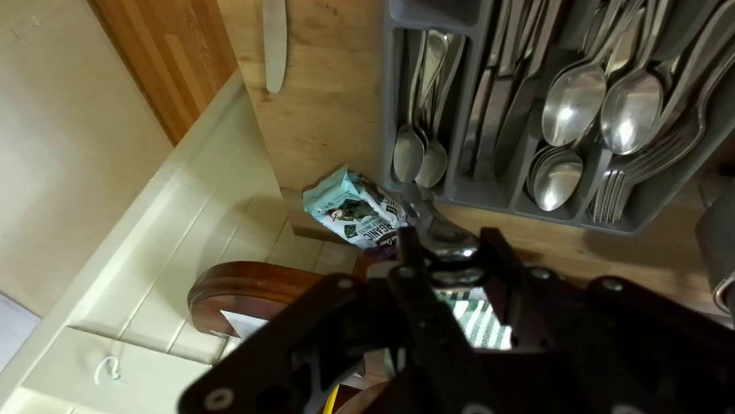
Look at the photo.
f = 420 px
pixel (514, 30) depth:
1.0 ft.
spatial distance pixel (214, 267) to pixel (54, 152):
4.4 ft.
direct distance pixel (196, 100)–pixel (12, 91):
2.1 ft.
